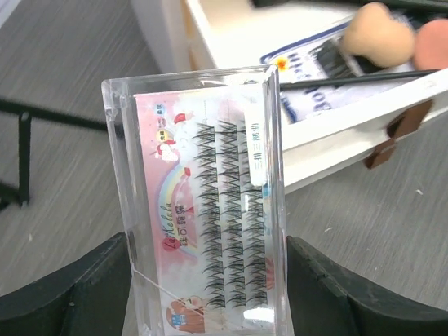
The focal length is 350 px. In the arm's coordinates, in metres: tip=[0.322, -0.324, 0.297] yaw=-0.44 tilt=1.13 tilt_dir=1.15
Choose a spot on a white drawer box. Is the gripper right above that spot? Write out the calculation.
White drawer box: pixel (204, 34)
Where the gripper would land: (207, 240)
Offset right in the image ~ -0.004 m
Offset up in the image ~ 0.138 m
Image right, in the arm's axes = (cos(yaw), sin(yaw)) = (cos(-0.44), sin(-0.44)) = (0.905, -0.426)
Image up, in the arm's axes = (-sin(yaw), cos(yaw)) = (0.426, 0.905)
Move = offset right * image right + offset up * image up = -0.004 * (0.905, -0.426) + 0.138 * (0.426, 0.905) = (0.055, 0.127) m
Target = tip + move = (0.322, -0.324) + (0.055, 0.127) = (0.377, -0.197) m
Length of the move = sqrt(0.055**2 + 0.127**2) = 0.138 m
Lined up (within 0.02 m)? 0.138 >= 0.02, so no
